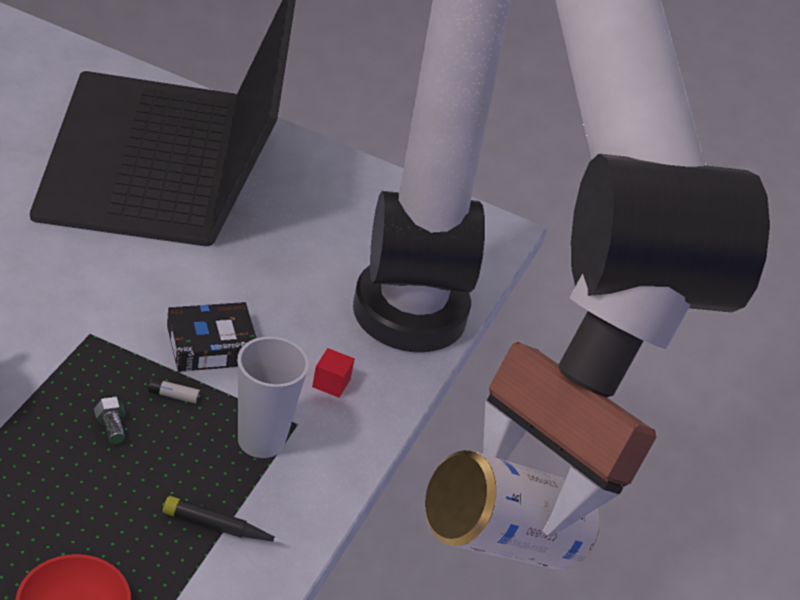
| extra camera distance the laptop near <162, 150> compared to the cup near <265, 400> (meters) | 0.39 |
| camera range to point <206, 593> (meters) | 1.22 |
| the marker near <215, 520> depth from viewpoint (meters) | 1.26 |
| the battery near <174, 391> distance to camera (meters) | 1.38 |
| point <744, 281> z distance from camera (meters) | 0.91 |
